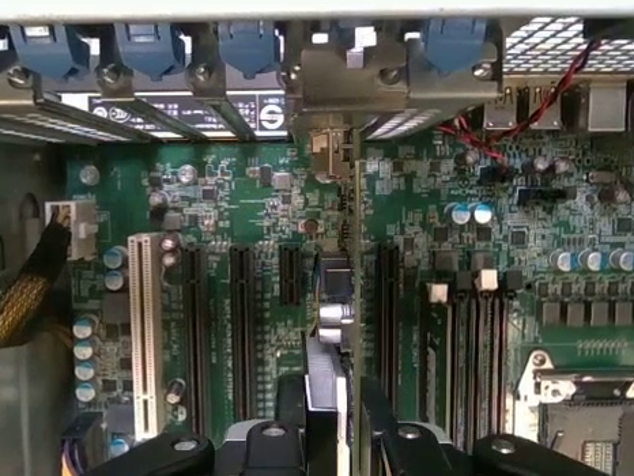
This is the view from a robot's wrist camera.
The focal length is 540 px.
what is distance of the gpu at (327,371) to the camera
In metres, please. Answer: roughly 0.140 metres
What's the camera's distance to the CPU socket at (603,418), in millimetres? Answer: roughly 240 millimetres
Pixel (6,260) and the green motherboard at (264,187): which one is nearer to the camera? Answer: pixel (6,260)
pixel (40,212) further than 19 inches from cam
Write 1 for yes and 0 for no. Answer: 0
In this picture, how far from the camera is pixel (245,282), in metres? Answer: roughly 0.221 metres
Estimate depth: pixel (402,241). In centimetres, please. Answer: roughly 23.1 centimetres
